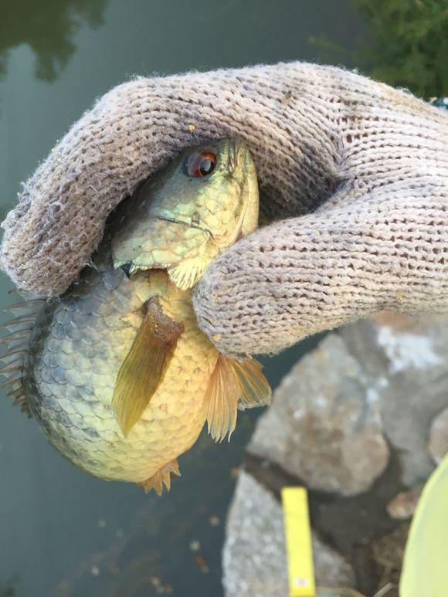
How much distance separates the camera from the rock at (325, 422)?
0.810 metres
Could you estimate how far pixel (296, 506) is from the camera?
0.801 metres
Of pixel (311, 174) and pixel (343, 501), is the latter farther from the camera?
yes
